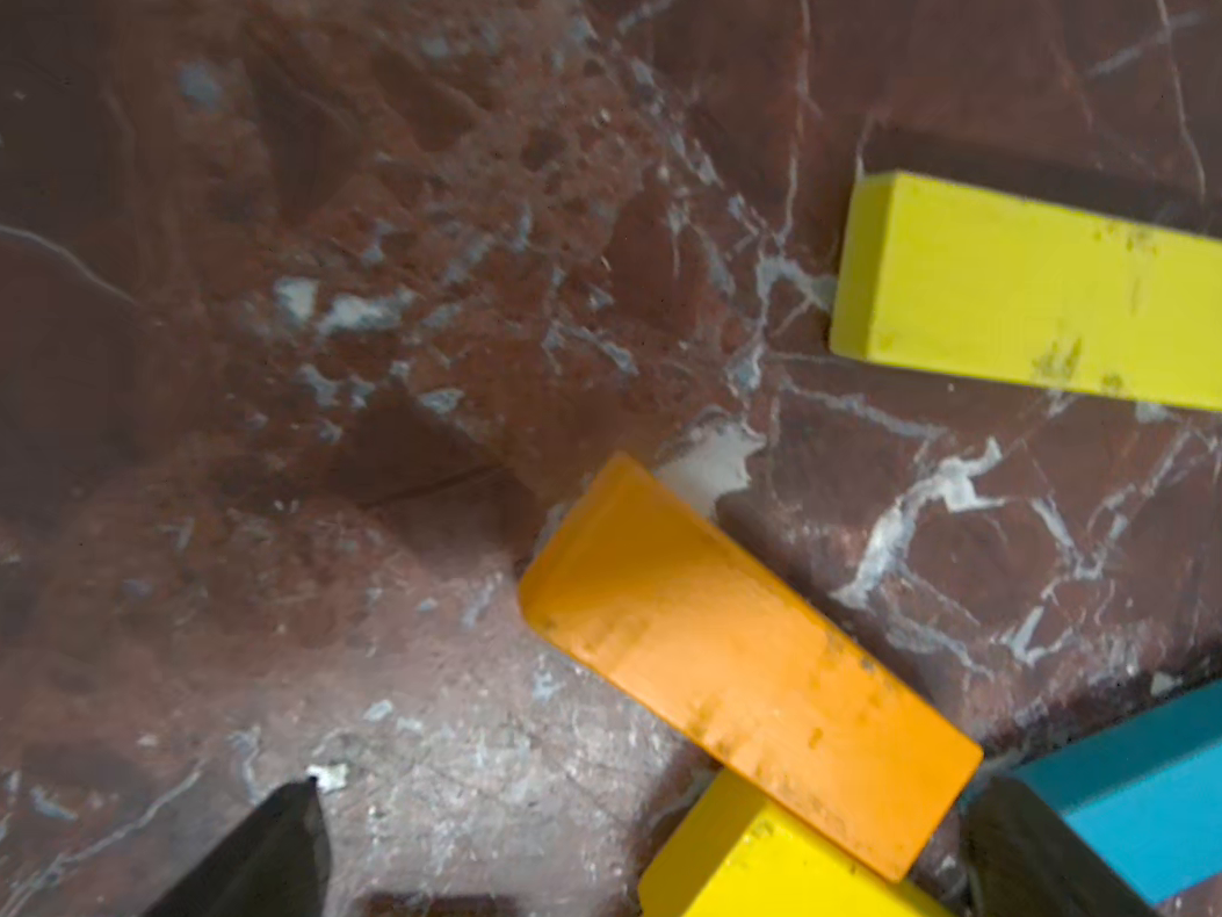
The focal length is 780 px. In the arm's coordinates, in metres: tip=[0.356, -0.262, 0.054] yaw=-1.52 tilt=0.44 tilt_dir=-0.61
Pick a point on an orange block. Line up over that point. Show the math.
Orange block: pixel (649, 598)
Spot straight below the gripper: (597, 694)
Offset right in the image: about 0.008 m
Offset up in the image: about 0.015 m
Image right, in the arm's axes = (cos(yaw), sin(yaw)) = (cos(-1.52), sin(-1.52)) = (0.051, -0.999)
Image up, in the arm's axes = (-sin(yaw), cos(yaw)) = (0.999, 0.051)
Move = offset right * image right + offset up * image up = 0.008 * (0.051, -0.999) + 0.015 * (0.999, 0.051) = (0.015, -0.007) m
New position = tip + move = (0.356, -0.262) + (0.015, -0.007) = (0.371, -0.269) m
Length of the move = sqrt(0.015^2 + (-0.007)^2) = 0.017 m
Lined up before the move (within 0.02 m)? 0.017 < 0.02, so yes
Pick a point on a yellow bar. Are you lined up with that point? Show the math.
Yellow bar: pixel (990, 283)
Spot straight below the gripper: (597, 694)
Offset right in the image: about 0.066 m
Offset up in the image: about 0.061 m
Image right, in the arm's axes = (cos(yaw), sin(yaw)) = (cos(-1.52), sin(-1.52)) = (0.051, -0.999)
Image up, in the arm's axes = (-sin(yaw), cos(yaw)) = (0.999, 0.051)
Move = offset right * image right + offset up * image up = 0.066 * (0.051, -0.999) + 0.061 * (0.999, 0.051) = (0.064, -0.063) m
New position = tip + move = (0.356, -0.262) + (0.064, -0.063) = (0.420, -0.325) m
Length of the move = sqrt(0.064^2 + (-0.063)^2) = 0.090 m
Lined up (within 0.02 m)? 0.090 >= 0.02, so no
